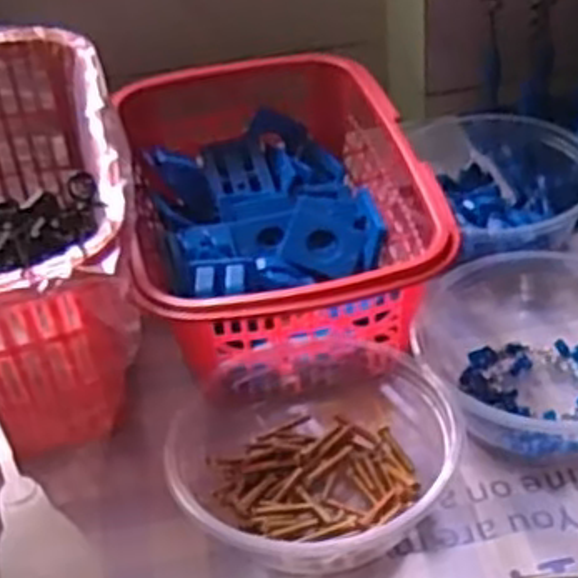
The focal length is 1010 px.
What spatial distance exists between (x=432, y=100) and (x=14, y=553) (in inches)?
16.50

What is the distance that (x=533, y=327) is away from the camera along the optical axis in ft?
1.641

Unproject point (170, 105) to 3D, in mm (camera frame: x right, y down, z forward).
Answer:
(-66, -102, 586)

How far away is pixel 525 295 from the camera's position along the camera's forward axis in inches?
20.44

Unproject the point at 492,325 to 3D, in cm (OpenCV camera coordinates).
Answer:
(10.3, 1.9, 50.4)

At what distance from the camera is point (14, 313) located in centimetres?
40.4

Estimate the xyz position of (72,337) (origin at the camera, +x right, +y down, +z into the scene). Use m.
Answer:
(-0.088, 0.020, 0.421)

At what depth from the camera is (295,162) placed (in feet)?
1.919

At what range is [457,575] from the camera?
1.286ft

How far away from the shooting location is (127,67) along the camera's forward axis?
0.747 m

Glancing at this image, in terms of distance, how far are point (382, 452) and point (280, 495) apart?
4.8cm

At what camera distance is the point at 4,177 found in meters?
0.585

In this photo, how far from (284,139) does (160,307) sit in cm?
20.7

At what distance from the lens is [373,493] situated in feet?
1.378

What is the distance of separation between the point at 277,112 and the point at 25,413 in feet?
0.808

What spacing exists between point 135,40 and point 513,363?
0.408 metres

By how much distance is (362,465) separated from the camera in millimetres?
430
